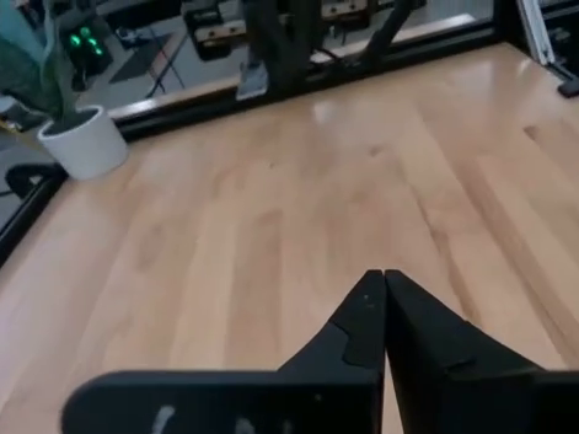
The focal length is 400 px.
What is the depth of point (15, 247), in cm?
50.4
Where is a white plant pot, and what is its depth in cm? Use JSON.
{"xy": [89, 149], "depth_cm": 58.1}
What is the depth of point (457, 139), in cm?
46.7
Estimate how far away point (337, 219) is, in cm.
40.8
